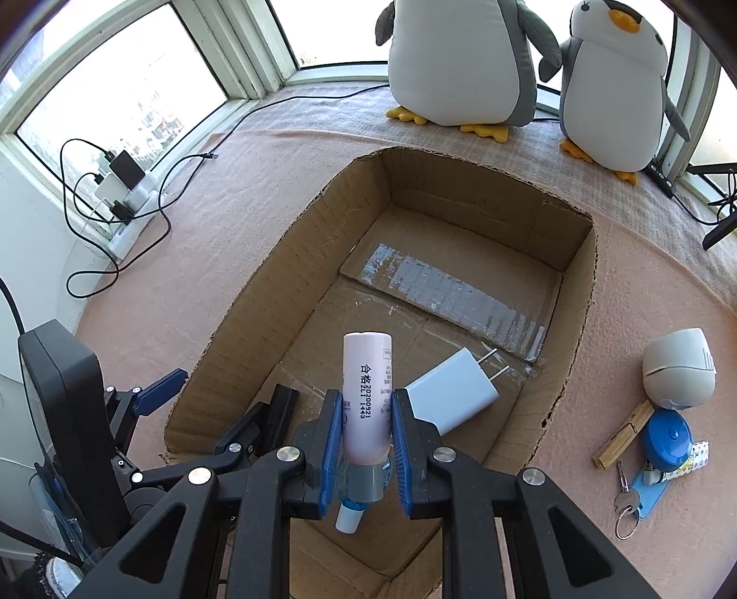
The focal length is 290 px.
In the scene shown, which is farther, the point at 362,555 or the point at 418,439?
the point at 362,555

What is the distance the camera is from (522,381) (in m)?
0.16

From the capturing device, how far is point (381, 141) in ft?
0.99

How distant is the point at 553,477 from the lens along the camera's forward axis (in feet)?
0.43

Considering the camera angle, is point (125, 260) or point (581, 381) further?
point (125, 260)

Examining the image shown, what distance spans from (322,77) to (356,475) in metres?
0.59

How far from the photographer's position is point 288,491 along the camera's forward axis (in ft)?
0.21

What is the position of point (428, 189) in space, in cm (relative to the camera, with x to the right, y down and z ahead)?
(4.6, -8.5, 21.2)

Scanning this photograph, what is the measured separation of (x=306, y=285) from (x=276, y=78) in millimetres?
534

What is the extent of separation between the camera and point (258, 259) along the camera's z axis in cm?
26.1

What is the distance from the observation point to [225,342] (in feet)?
0.54

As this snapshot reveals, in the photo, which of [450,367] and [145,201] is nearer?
[450,367]

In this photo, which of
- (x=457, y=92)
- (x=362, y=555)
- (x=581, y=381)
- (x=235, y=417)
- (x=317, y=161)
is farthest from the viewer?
(x=317, y=161)

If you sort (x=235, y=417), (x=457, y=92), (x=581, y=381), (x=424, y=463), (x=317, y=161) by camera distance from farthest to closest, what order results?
(x=317, y=161)
(x=457, y=92)
(x=235, y=417)
(x=581, y=381)
(x=424, y=463)

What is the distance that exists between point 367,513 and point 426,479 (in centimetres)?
11.3

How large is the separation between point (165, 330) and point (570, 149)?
19.08 inches

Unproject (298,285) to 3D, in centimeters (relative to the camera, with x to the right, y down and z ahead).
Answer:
(-4.8, -1.0, 19.7)

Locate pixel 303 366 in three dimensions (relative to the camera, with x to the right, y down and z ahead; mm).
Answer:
(-46, 47, 200)

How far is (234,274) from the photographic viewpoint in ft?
0.85

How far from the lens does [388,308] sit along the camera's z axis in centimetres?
20.4

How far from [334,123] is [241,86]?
31.4 cm

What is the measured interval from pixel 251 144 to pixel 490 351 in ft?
1.40

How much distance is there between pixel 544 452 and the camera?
0.14 m
